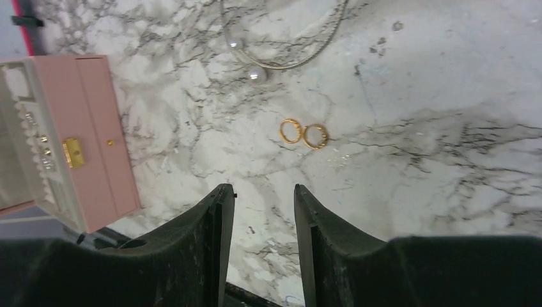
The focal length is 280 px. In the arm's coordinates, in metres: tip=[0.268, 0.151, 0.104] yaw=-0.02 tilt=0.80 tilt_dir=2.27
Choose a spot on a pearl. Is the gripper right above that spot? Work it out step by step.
Pearl: at (256, 73)
Where the gripper would land: (331, 150)
Error right in the picture ≈ -0.061 m
Error up in the picture ≈ 0.059 m
Picture right, in the arm's axes = (cos(yaw), sin(yaw)) = (cos(-0.02), sin(-0.02)) = (1.000, -0.020)
Picture up, in the arm's axes = (-sin(yaw), cos(yaw)) = (0.020, 1.000)
Move = error right × picture right + error up × picture up = -0.061 × (1.000, -0.020) + 0.059 × (0.020, 1.000) = (-0.060, 0.060) m
New position = tip + move = (0.268, 0.151) + (-0.060, 0.060) = (0.208, 0.211) m
Length of the move = √((-0.060)² + 0.060²) = 0.085 m
Lined up (within 0.02 m)? 0.085 ≥ 0.02, so no
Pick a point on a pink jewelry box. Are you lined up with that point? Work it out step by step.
Pink jewelry box: at (66, 169)
Where the gripper would land: (331, 150)
Error right in the picture ≈ -0.313 m
Error up in the picture ≈ -0.053 m
Picture right, in the arm's axes = (cos(yaw), sin(yaw)) = (cos(-0.02), sin(-0.02)) = (1.000, -0.020)
Picture up, in the arm's axes = (-sin(yaw), cos(yaw)) = (0.020, 1.000)
Move = error right × picture right + error up × picture up = -0.313 × (1.000, -0.020) + (-0.053) × (0.020, 1.000) = (-0.314, -0.047) m
New position = tip + move = (0.268, 0.151) + (-0.314, -0.047) = (-0.046, 0.104) m
Length of the move = √((-0.314)² + (-0.047)²) = 0.317 m
Lined up (within 0.02 m)? 0.317 ≥ 0.02, so no
